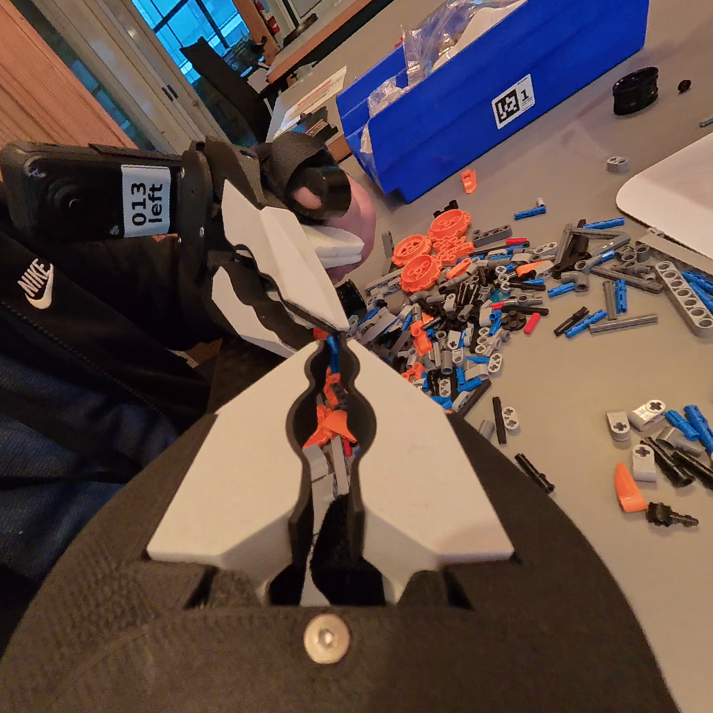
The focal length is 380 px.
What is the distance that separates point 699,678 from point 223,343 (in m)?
0.43

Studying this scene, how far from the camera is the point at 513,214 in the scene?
0.35m

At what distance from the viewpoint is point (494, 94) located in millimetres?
405

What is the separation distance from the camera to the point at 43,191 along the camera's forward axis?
0.563 feet

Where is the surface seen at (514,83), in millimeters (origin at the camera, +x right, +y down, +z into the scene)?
(153, -268, 403)

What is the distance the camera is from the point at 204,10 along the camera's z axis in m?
4.87

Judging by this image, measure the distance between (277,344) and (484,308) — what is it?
0.18 metres

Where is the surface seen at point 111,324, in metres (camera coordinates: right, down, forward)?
(-0.233, -0.029, 0.344)

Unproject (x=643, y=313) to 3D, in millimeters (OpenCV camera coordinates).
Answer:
(163, -23, 231)

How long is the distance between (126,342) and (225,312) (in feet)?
0.67

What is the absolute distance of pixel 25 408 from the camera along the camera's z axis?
0.25 meters

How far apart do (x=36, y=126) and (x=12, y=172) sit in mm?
528

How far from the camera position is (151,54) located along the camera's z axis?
176.00 inches

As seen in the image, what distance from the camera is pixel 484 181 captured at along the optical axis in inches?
16.15

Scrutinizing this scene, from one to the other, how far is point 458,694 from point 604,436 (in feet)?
0.62

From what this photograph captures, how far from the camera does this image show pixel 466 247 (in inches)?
13.46

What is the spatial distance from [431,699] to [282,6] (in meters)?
6.50

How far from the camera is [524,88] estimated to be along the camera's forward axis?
410 millimetres
